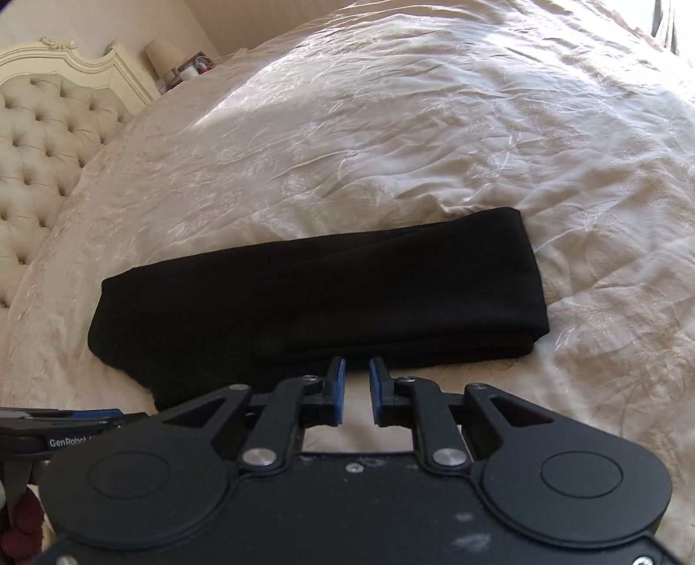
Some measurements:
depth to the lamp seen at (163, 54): 120.0 cm.
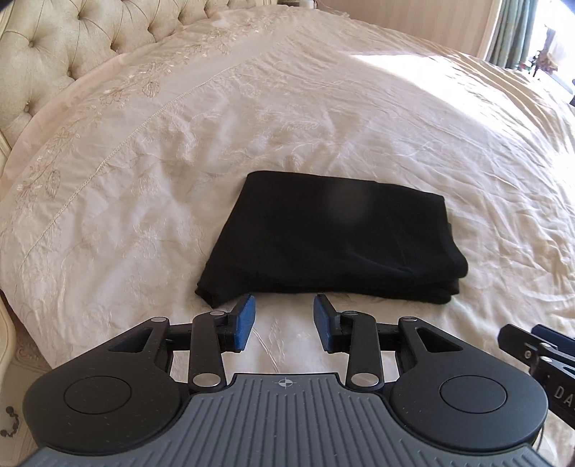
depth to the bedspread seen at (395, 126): 46.6 cm.
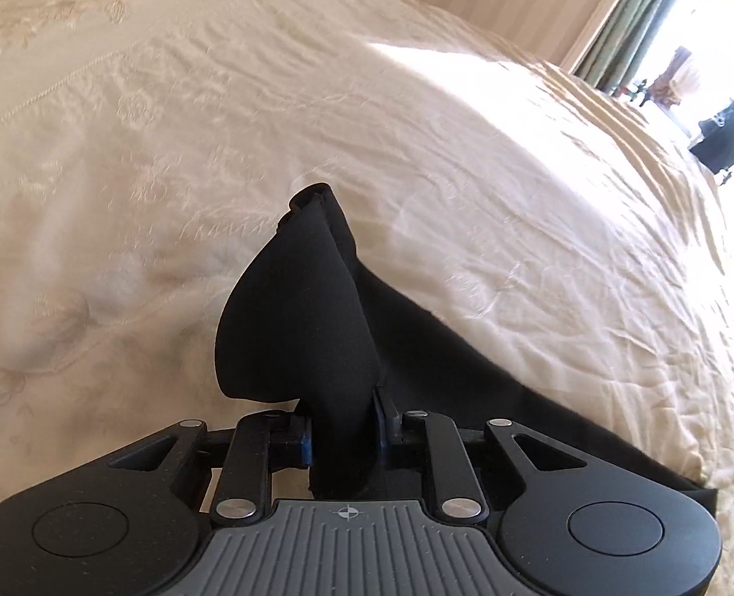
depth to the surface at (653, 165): 76.7 cm.
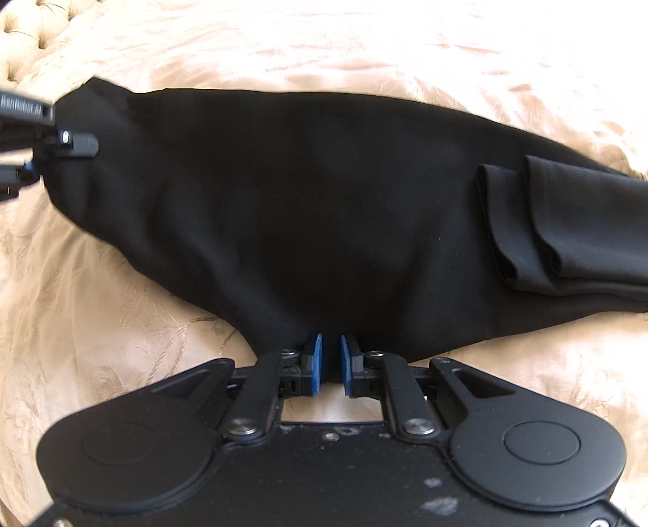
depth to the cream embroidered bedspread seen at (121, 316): 16.8 cm.
